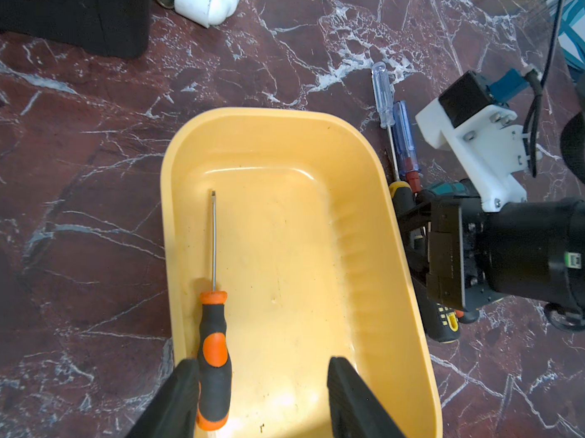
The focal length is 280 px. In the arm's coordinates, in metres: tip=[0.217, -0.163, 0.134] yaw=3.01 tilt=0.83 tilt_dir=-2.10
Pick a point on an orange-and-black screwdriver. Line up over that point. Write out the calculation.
Orange-and-black screwdriver: at (214, 352)
Going straight down, the gripper lands at: (202, 333)
Gap right in the picture ≈ 0.008 m
Gap up in the picture ≈ -0.011 m
Picture right, in the arm's axes = (cos(yaw), sin(yaw)) = (cos(3.01), sin(3.01)) = (-0.991, 0.131)
Picture up, in the arm's axes = (-sin(yaw), cos(yaw)) = (-0.131, -0.991)
Move = gap right × picture right + gap up × picture up = 0.008 × (-0.991, 0.131) + (-0.011) × (-0.131, -0.991) = (-0.006, 0.012) m
Goal = tip + move = (0.217, -0.163) + (-0.006, 0.012) = (0.211, -0.151) m
Length of the move = √((-0.006)² + 0.012²) = 0.013 m
Lined up to begin with (within 0.02 m)? 0.013 < 0.02, so yes
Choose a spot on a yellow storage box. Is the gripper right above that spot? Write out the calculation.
Yellow storage box: at (295, 265)
Going straight down, the gripper lands at: (202, 333)
Gap right in the picture ≈ 0.080 m
Gap up in the picture ≈ 0.045 m
Picture right, in the arm's axes = (cos(yaw), sin(yaw)) = (cos(3.01), sin(3.01)) = (-0.991, 0.131)
Picture up, in the arm's axes = (-sin(yaw), cos(yaw)) = (-0.131, -0.991)
Move = gap right × picture right + gap up × picture up = 0.080 × (-0.991, 0.131) + 0.045 × (-0.131, -0.991) = (-0.085, -0.034) m
Goal = tip + move = (0.217, -0.163) + (-0.085, -0.034) = (0.132, -0.197) m
Length of the move = √((-0.085)² + (-0.034)²) = 0.092 m
Lined up (within 0.02 m)? 0.092 ≥ 0.02, so no
